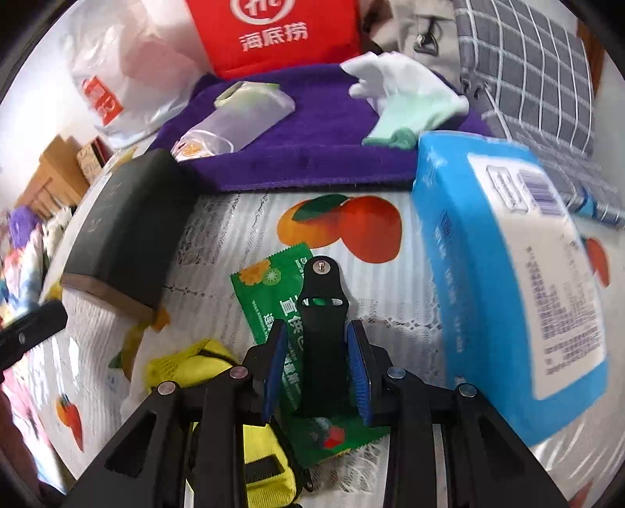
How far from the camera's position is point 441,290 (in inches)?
4.59

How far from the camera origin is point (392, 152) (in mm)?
134

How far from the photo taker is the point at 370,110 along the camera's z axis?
215 mm

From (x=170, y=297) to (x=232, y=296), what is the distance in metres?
0.054

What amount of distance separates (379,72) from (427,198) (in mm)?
114

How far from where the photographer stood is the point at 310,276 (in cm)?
13.9

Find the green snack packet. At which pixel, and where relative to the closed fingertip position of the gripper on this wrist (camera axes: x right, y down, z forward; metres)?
(274, 305), offset (-0.026, -0.014, 0.006)

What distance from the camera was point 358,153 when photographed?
139 mm

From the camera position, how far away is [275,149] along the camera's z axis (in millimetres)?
147

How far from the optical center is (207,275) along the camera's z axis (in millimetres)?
155

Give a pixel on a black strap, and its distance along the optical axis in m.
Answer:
(322, 313), 0.124 m

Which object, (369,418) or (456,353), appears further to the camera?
(456,353)

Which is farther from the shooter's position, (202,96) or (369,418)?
(202,96)

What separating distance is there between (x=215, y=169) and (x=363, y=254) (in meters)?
0.126

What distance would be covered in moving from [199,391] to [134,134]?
45.0 cm

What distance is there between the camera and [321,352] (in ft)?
0.375

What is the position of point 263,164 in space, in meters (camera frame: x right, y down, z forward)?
(-0.037, -0.070, 0.153)

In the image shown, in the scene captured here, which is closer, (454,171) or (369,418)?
(369,418)

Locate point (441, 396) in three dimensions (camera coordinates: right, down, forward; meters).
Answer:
(0.042, 0.045, 0.066)
